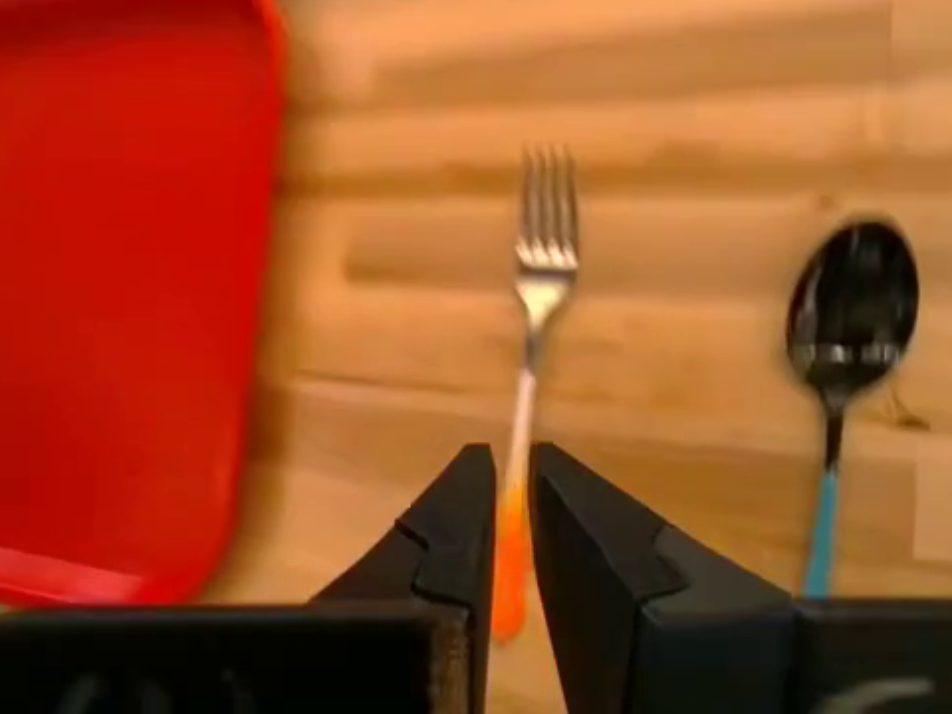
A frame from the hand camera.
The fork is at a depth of 29.0 cm.
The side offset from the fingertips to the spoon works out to 13.3 cm right.
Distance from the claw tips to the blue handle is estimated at 19.1 cm.
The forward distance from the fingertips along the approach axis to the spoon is 12.8 cm.
